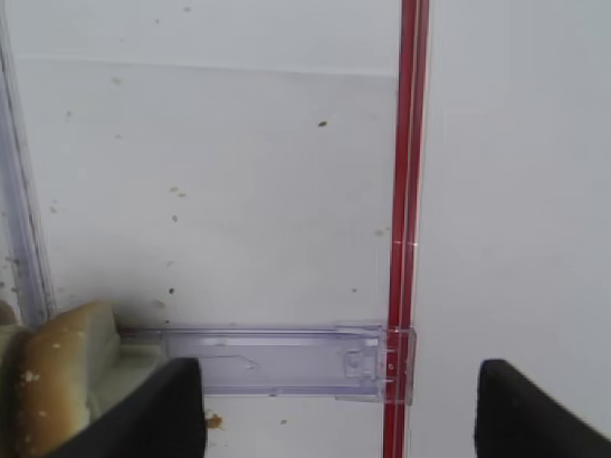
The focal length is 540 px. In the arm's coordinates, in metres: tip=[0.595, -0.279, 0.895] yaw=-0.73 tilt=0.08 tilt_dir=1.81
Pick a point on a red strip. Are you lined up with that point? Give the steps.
Red strip: pixel (413, 22)
Spot straight below the gripper: (358, 233)
Gap right in the image ≈ 0.020 m
Gap up in the image ≈ 0.085 m
Image right, in the arm's axes = (cos(yaw), sin(yaw)) = (cos(-0.73), sin(-0.73)) = (0.745, -0.667)
Image up, in the arm's axes = (-sin(yaw), cos(yaw)) = (0.667, 0.745)
Move = gap right * image right + gap up * image up = 0.020 * (0.745, -0.667) + 0.085 * (0.667, 0.745) = (0.072, 0.050) m
New position = tip + move = (0.595, -0.279) + (0.072, 0.050) = (0.667, -0.229) m
Length of the move = sqrt(0.072^2 + 0.050^2) = 0.088 m
Lined up (within 0.02 m)? 0.088 >= 0.02, so no
